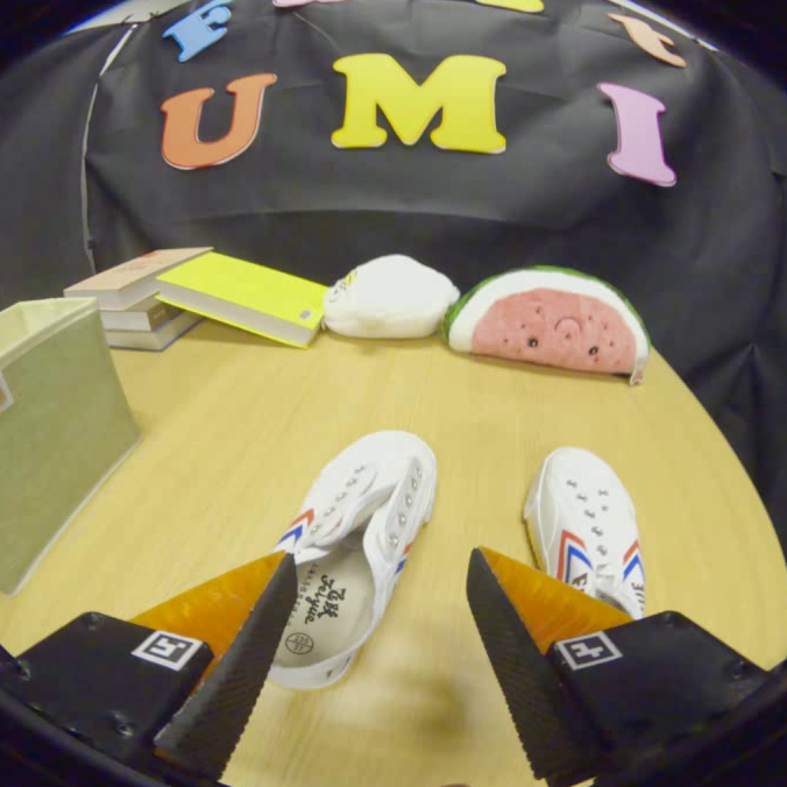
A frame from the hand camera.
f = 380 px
If a function returns true when its first argument is farther from the camera, does `check(the yellow book, the white canvas shoe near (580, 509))` return true? Yes
Sweeping upward from the bottom border of the picture, would the yellow book be reached before the white canvas shoe? No
Which side of the yellow book, right or left in the image, would need padding to protect it from a sideways knock against the white canvas shoe? Right
A tool is carried from the white plush toy straight over to the white canvas shoe. Does it head left or right in the picture? Right
If the camera image were flipped horizontally, on which side of the white plush toy would the yellow book appear, right or left? Right
If the image were displayed upside down on a monitor, which of the yellow book or the white canvas shoe would a viewer see further down the screen? The yellow book
